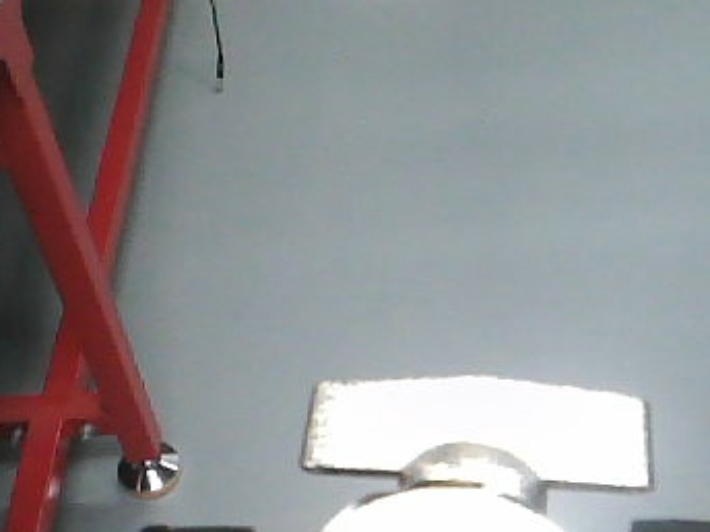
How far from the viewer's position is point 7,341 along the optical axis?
60.03 inches

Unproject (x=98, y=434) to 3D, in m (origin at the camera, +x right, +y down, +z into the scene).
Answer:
(-0.313, 0.207, 1.269)

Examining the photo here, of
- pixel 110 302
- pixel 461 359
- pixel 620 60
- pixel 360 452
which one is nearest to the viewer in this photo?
pixel 360 452

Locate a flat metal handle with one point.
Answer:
[475, 431]

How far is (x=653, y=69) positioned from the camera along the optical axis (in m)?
1.920

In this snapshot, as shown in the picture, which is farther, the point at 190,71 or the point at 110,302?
the point at 190,71

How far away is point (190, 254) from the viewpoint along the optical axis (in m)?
1.634

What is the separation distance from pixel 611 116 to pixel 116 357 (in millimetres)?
1059

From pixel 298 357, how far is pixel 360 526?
1.371m

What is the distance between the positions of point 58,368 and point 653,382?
80.1cm

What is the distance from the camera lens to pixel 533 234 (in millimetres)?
1624

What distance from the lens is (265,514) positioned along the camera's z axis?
1295 millimetres

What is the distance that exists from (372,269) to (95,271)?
583 mm

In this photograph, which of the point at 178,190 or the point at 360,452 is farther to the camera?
the point at 178,190

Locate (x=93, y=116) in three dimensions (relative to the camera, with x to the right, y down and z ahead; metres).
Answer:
(-0.469, -0.270, 1.896)

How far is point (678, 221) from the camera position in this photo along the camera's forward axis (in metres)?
1.628

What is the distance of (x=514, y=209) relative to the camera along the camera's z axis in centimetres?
167.0

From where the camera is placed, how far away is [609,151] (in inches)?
69.18
